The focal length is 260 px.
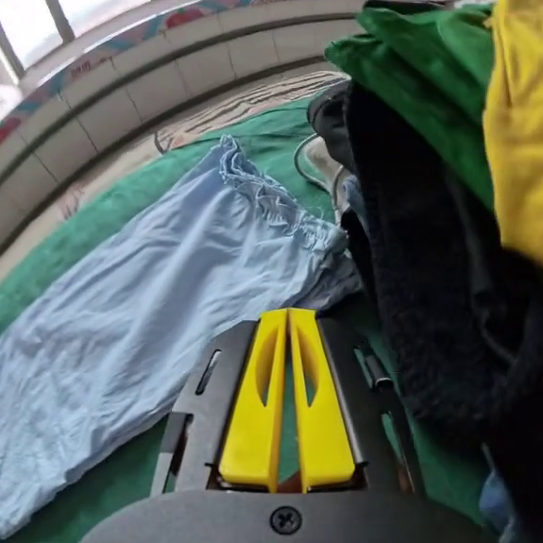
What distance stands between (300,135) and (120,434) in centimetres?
84.3

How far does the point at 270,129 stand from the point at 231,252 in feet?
1.60

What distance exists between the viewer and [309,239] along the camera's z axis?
484 millimetres

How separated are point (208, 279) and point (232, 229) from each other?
12.4cm

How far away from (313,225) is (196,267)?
238mm

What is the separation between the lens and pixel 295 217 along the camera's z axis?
1.718ft

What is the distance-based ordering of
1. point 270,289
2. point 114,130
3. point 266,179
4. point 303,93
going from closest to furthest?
point 270,289 → point 266,179 → point 303,93 → point 114,130

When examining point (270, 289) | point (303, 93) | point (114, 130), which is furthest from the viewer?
point (114, 130)

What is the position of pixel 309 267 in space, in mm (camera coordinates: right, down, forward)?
(63, -7, 447)

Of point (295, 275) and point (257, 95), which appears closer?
point (295, 275)

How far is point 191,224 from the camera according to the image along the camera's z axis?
601mm

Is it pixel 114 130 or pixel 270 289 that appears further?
pixel 114 130

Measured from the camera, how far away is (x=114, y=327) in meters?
0.49

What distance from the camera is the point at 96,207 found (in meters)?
0.77

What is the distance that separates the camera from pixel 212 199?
63.5 centimetres

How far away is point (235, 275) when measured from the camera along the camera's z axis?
490mm

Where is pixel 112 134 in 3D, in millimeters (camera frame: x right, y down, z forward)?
(-1060, -949, 1530)

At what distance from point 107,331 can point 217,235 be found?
0.31 metres

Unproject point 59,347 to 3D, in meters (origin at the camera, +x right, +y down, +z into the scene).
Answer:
(-0.497, 0.147, 0.491)

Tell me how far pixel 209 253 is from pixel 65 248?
54.7 cm

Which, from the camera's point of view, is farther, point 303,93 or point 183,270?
point 303,93

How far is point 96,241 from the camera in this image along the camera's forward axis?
67.4 centimetres

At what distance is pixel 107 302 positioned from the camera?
0.54 metres
